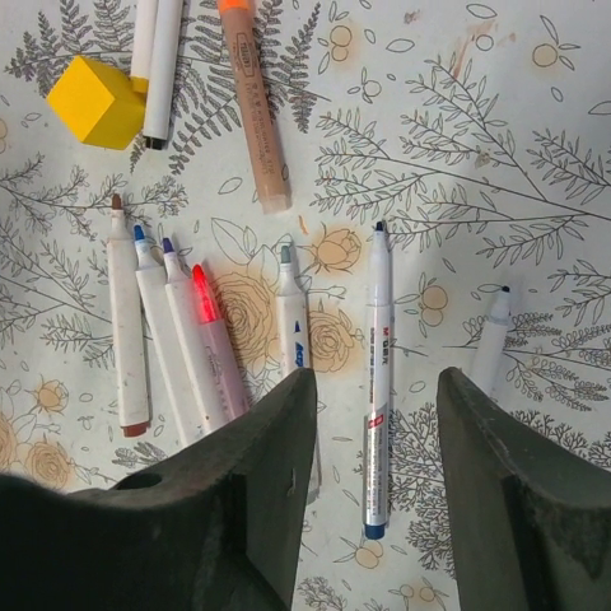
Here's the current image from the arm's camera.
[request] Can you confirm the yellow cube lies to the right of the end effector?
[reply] Nope.
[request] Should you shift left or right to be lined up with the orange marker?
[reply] Left.
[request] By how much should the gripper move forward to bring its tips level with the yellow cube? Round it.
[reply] 12 cm.
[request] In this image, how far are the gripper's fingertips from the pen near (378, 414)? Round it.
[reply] 8 cm.
